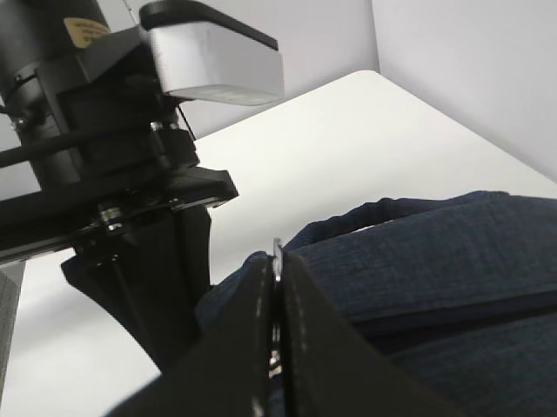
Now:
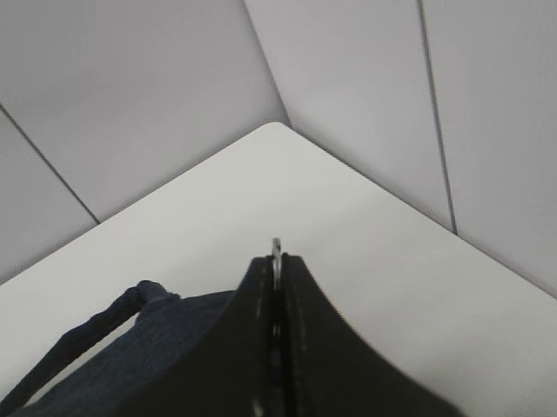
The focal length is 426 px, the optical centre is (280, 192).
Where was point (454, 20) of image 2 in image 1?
out of view
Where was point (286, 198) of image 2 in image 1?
[389, 142]
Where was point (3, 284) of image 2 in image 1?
hidden
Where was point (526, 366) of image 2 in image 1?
out of view
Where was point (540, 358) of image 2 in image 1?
out of view
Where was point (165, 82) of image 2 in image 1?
[280, 16]
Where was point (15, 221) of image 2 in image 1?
hidden
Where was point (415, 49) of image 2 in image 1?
out of view
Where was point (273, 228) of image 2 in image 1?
[378, 167]
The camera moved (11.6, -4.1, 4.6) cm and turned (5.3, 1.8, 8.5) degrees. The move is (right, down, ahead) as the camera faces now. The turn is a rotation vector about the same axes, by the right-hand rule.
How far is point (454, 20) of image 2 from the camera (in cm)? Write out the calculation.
In image 1: out of view, so can't triangulate
Depth by eye ≈ 27.3 cm
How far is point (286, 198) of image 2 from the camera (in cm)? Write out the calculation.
In image 1: (389, 142)
Lens distortion: small
With the camera's turn undone = (389, 142) rotated by (-5.3, -1.8, -8.5) degrees = (369, 167)
Parallax in x = 369 - 286 = 83 px
Pixels from centre = 369 - 280 = 89 px
Depth = (focal length * move right - pixels from centre * move ahead) / parallax = (426 * 11.6 - 89 * 4.6) / 83 = (4941.6 - 409.4) / 83 = 4532.2 / 83 = 54.6 cm
